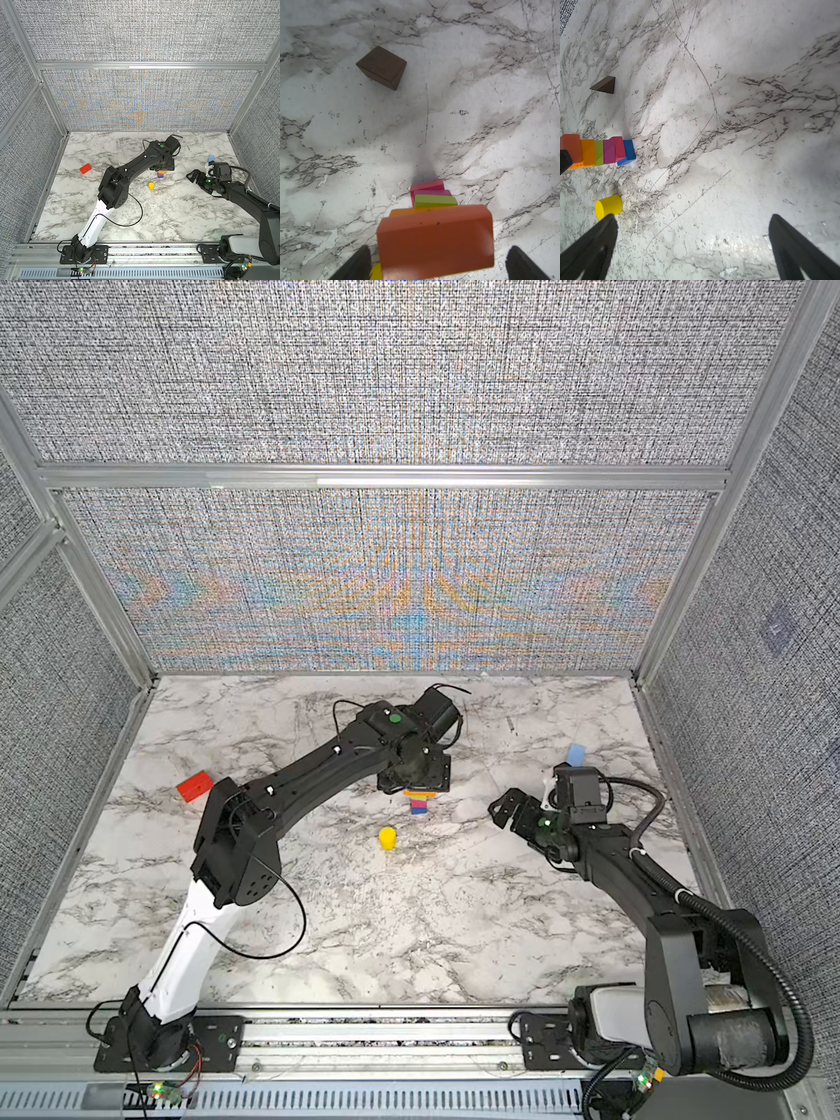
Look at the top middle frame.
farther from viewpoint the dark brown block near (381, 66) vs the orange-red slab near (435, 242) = dark brown block
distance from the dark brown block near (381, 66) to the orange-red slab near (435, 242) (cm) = 13
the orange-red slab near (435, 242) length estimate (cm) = 6
